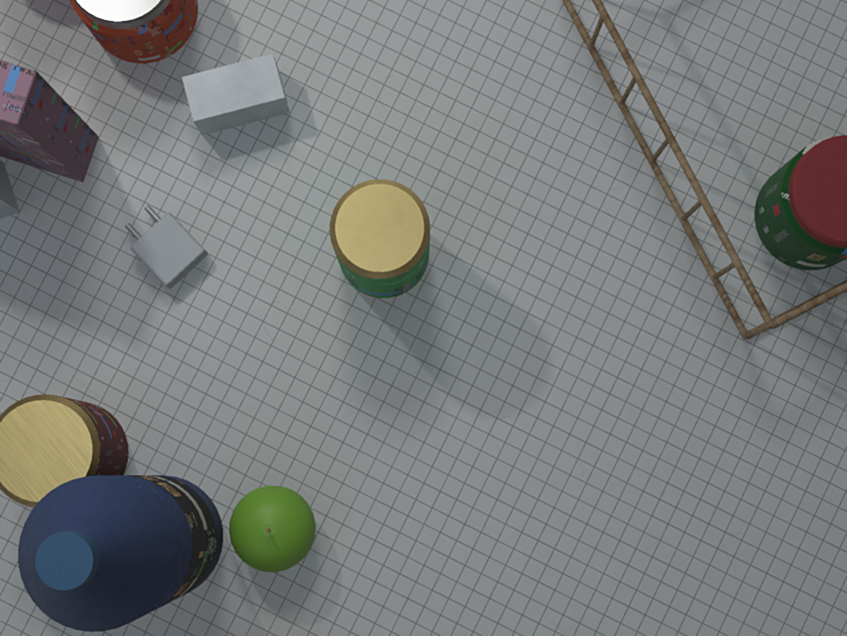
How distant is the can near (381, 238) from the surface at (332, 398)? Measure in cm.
approximately 16.2 centimetres

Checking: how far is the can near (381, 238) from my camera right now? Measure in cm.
approximately 102.1 centimetres

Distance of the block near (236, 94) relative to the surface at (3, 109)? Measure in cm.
approximately 19.6 centimetres

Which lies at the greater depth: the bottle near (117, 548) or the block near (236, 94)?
the block

